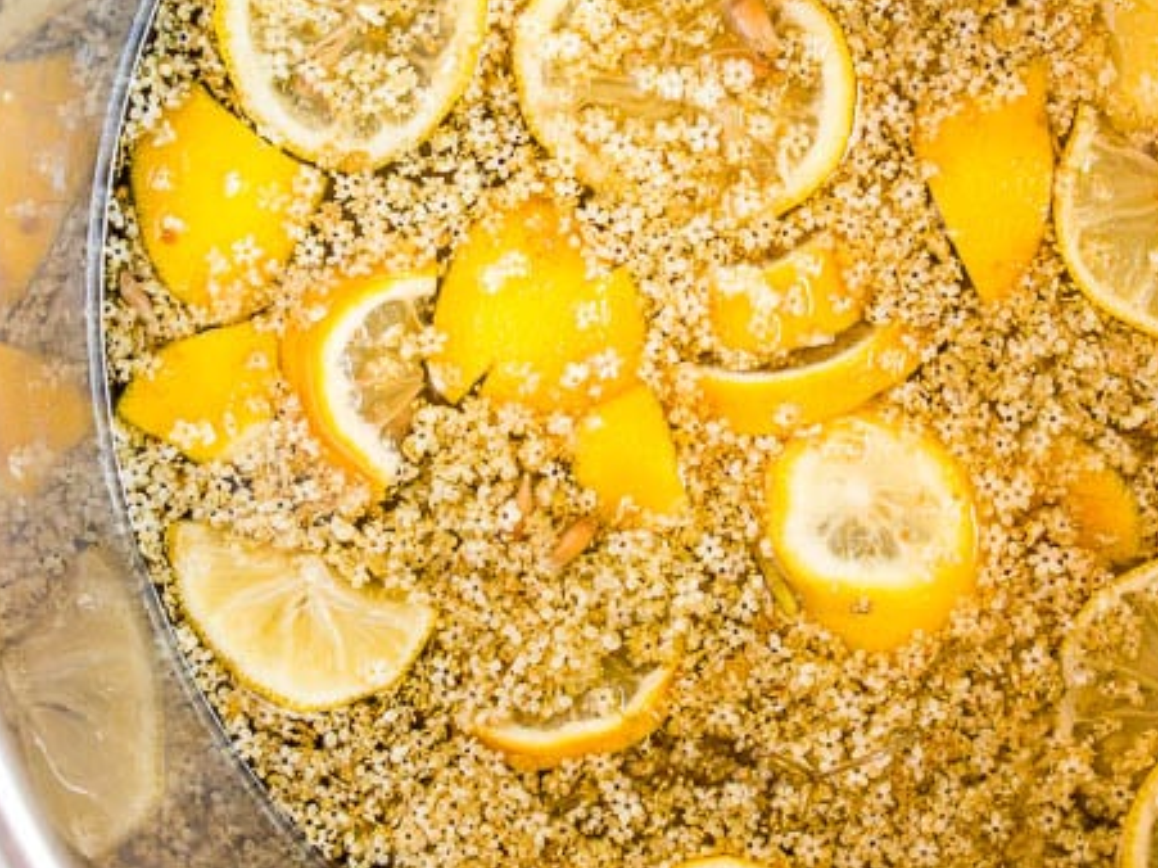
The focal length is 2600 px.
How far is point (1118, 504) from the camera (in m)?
0.454
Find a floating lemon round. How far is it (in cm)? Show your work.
Location: (686, 75)
Edges: (517, 21), (851, 132)
Apparent size = sqrt((851 - 517)^2 + (132 - 21)^2) = 352 px
True size: about 6.1 cm
Distance from the camera = focal length * true size / apparent size = 2600 * 6.1 / 352 = 45.1 cm
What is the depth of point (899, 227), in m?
0.452
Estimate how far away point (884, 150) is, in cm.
45.3
